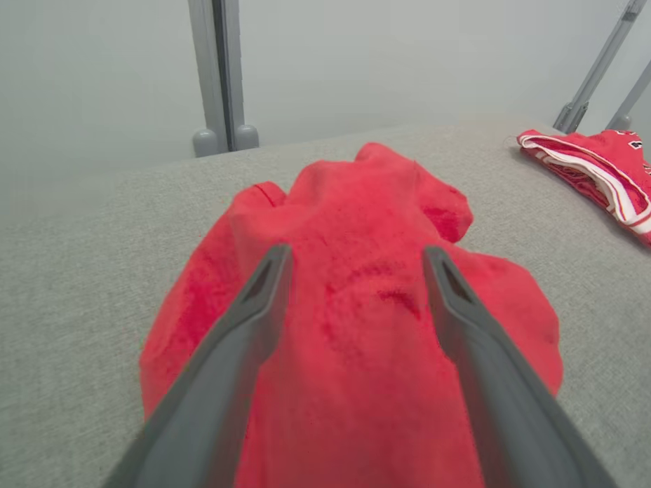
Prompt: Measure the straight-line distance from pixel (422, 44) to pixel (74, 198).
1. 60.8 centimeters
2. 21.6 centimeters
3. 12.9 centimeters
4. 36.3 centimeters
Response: 1

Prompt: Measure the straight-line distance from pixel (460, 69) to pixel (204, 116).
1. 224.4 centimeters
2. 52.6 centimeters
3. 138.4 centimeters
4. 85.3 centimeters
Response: 2

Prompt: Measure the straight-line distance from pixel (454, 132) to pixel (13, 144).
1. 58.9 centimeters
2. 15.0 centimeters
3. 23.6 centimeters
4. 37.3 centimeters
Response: 1

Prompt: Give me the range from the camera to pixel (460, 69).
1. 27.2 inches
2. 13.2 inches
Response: 1

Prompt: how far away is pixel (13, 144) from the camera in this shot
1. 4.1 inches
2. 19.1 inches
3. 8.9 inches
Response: 2

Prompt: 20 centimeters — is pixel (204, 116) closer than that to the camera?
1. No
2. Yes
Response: 1

